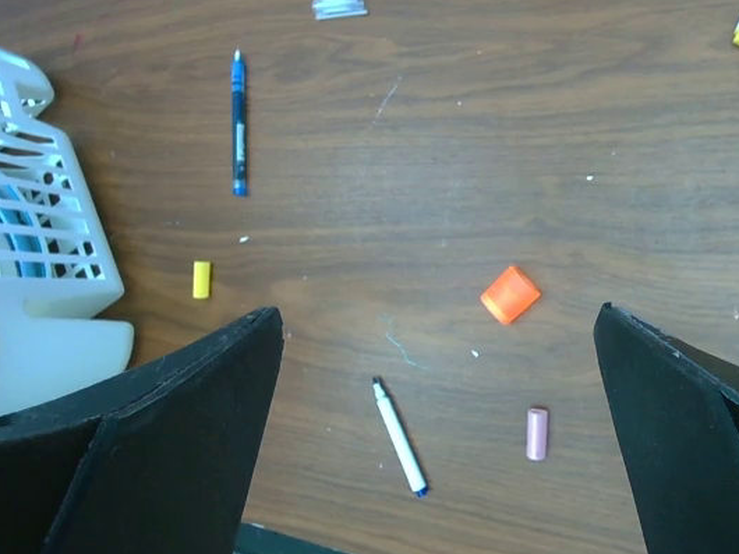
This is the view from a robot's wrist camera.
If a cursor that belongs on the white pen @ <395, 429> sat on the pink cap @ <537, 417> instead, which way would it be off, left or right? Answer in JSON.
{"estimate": "right"}
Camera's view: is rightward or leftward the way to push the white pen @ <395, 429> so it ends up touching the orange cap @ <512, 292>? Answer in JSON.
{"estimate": "rightward"}
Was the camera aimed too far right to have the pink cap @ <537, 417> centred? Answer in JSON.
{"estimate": "no"}
